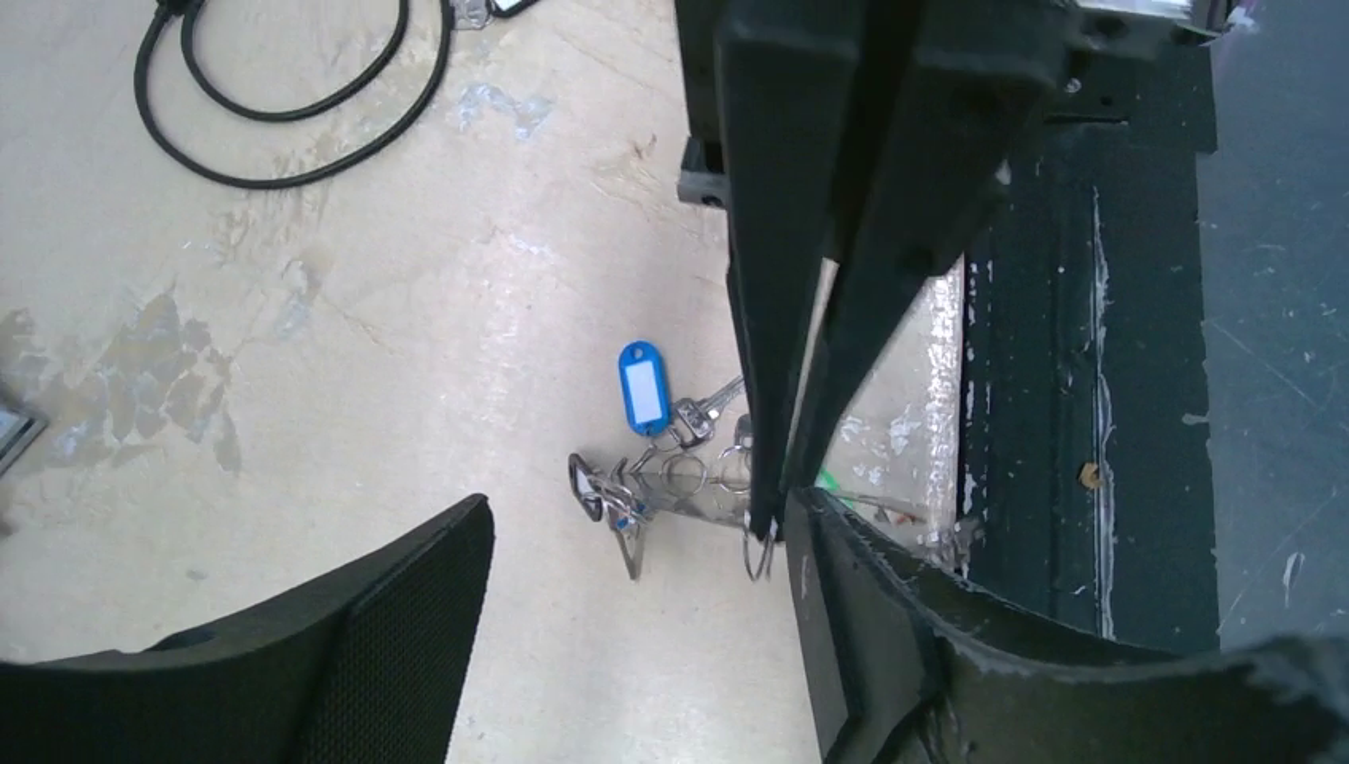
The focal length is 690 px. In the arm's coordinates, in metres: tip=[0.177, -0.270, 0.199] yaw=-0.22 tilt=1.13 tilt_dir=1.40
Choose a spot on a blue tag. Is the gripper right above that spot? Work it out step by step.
Blue tag: pixel (638, 358)
Going straight down, the gripper lands at: (703, 549)
Gap right in the picture: about -0.030 m
Gap up in the picture: about 0.091 m
Picture right, in the arm's axes = (cos(yaw), sin(yaw)) = (cos(-0.22), sin(-0.22)) = (0.976, -0.218)
Picture up, in the arm's axes = (-sin(yaw), cos(yaw)) = (0.218, 0.976)
Move = gap right * picture right + gap up * picture up = -0.030 * (0.976, -0.218) + 0.091 * (0.218, 0.976) = (-0.009, 0.095) m
Target = tip + move = (0.177, -0.270) + (-0.009, 0.095) = (0.168, -0.175) m
Distance to move = sqrt((-0.009)^2 + 0.095^2) = 0.095 m
Lined up (within 0.02 m)? 0.095 >= 0.02, so no
